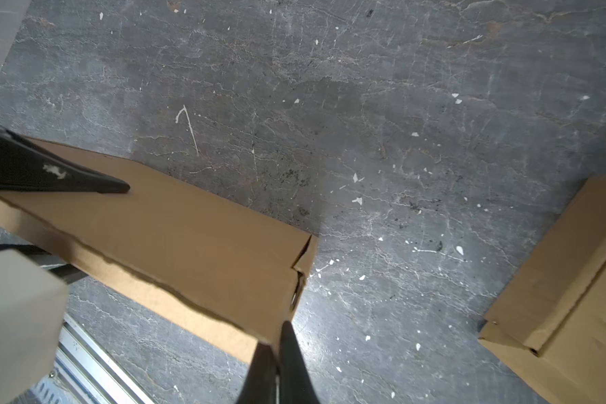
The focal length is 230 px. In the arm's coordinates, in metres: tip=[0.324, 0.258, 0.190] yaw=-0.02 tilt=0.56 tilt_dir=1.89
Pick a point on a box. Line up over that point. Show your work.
Box: at (551, 331)
Going straight down, the gripper lands at: (307, 256)
Gap right in the image ≈ 0.191 m
Gap up in the image ≈ -0.038 m
Image right, in the arm's axes = (cos(yaw), sin(yaw)) = (cos(-0.02), sin(-0.02)) = (1.000, -0.020)
Image up, in the arm's axes = (-sin(yaw), cos(yaw)) = (0.020, 1.000)
Move = gap right · image right + gap up · image up = 0.191 · (1.000, -0.020) + (-0.038) · (0.020, 1.000) = (0.190, -0.042) m
Goal = tip + move = (0.324, 0.258) + (0.190, -0.042) = (0.514, 0.216) m
Length of the move = √(0.190² + (-0.042)²) = 0.195 m
Lined up to begin with (within 0.02 m)? 0.195 ≥ 0.02, so no
